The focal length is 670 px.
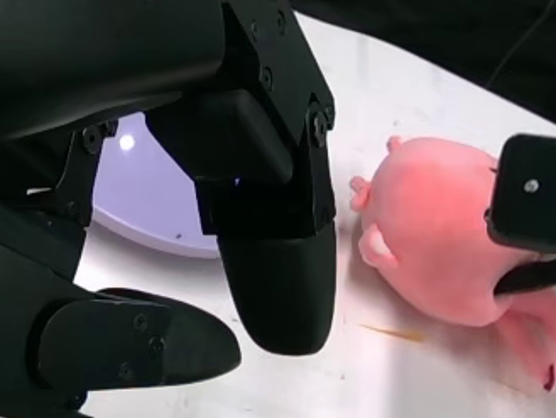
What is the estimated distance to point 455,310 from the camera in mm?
402

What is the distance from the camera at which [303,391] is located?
0.356m

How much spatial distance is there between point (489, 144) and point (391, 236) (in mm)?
322

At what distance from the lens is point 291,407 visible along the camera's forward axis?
346 millimetres

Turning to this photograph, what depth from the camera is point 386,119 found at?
2.018ft

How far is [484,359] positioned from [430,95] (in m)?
0.324

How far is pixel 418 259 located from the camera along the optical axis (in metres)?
0.394

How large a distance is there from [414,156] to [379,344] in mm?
114

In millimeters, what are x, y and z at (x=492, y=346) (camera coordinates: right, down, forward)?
(144, 93, 463)

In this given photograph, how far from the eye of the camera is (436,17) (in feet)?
3.522

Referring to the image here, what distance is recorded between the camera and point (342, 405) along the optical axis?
0.363 m

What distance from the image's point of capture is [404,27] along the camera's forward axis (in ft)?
3.586

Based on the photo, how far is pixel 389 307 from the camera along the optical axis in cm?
43.7

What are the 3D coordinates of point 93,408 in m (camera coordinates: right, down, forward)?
(-0.082, 0.089, 0.289)

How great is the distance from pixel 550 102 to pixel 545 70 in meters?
0.057

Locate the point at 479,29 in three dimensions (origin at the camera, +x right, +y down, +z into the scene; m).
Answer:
(0.309, -0.277, 1.069)

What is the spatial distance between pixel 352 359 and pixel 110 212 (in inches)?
6.38

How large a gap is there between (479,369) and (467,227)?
4.57 inches
